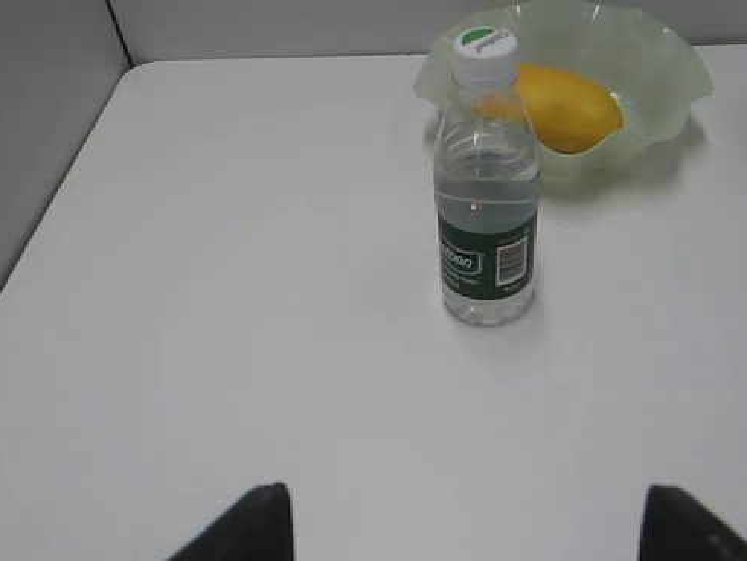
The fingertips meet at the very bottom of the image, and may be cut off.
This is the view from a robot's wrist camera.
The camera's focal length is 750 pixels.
The bottle closer than 60 centimeters to the fingertips? Reply YES or NO.
YES
